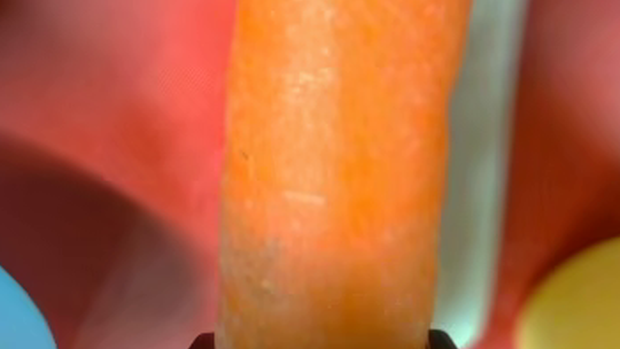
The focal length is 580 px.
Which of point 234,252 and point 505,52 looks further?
point 505,52

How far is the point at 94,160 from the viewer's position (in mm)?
112

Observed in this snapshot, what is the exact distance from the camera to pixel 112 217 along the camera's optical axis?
120mm

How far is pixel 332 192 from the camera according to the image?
0.235ft

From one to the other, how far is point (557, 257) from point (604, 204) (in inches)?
0.66

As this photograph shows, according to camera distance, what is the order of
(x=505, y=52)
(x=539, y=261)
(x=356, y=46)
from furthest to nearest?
1. (x=539, y=261)
2. (x=505, y=52)
3. (x=356, y=46)

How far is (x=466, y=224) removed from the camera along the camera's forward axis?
4.75 inches

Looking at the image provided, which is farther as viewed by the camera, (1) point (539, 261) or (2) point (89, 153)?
(1) point (539, 261)

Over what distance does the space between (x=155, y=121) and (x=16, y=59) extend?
2.5 centimetres

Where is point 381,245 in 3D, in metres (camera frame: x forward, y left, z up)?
(0.074, -0.009, -0.009)

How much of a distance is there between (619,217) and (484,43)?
0.191 ft

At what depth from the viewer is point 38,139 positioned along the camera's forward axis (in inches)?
4.30

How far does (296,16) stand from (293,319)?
39mm

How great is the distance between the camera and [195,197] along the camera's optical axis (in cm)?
11.8

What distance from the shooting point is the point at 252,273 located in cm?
7.8

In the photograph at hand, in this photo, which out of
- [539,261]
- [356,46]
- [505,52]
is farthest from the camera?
[539,261]

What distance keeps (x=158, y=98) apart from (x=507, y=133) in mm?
68

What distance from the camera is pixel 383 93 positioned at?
69 millimetres

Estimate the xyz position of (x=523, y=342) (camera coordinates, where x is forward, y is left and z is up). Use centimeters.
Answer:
(14.1, -5.3, -4.2)

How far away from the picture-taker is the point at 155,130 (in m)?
0.109

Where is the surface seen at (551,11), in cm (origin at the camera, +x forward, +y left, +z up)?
(10.0, -4.3, 2.9)

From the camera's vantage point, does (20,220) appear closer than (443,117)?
No
